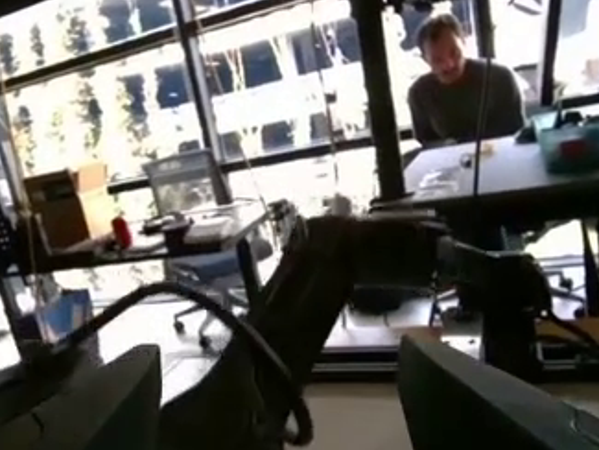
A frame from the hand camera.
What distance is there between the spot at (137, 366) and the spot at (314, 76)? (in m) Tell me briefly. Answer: The straight-line distance between the spot at (137, 366) and the spot at (314, 76) is 3.553 meters.
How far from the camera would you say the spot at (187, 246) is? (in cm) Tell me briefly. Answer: The spot at (187, 246) appears at a camera distance of 212.7 centimeters.
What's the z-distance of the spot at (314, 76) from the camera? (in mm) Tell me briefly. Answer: Seen from the camera, the spot at (314, 76) lies at a depth of 3531 millimeters.
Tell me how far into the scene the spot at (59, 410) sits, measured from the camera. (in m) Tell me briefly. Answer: The camera sees the spot at (59, 410) at a depth of 0.069 meters.
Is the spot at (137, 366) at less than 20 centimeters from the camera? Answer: yes
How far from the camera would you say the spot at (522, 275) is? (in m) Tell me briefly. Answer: The spot at (522, 275) sits 0.651 meters from the camera.
